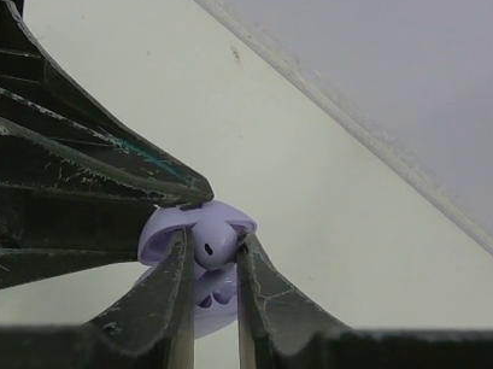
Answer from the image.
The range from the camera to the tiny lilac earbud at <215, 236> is 15.0 centimeters.
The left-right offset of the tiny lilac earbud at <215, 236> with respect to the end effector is 0.1 centimeters to the left.
